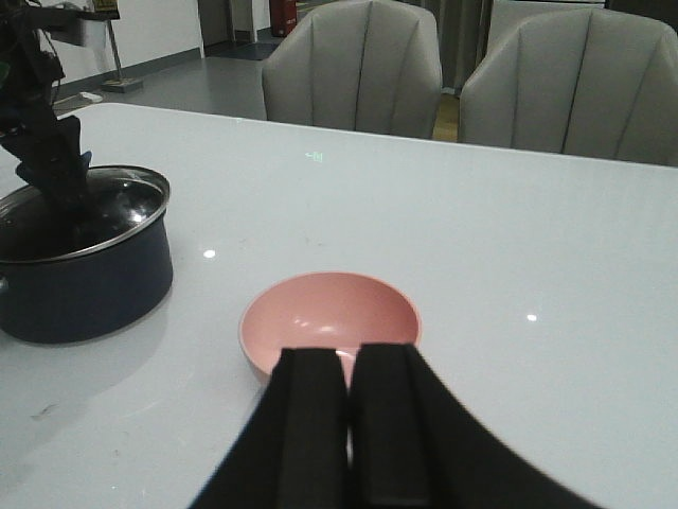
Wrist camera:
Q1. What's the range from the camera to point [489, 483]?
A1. 6.3 cm

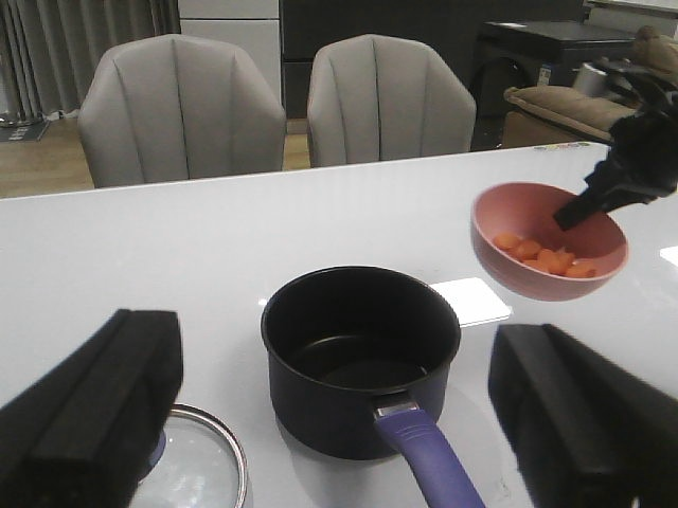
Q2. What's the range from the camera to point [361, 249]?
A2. 71.6 cm

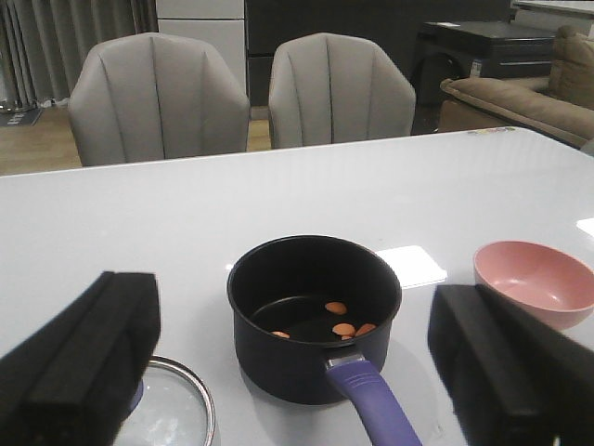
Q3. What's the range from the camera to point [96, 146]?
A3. 119.5 cm

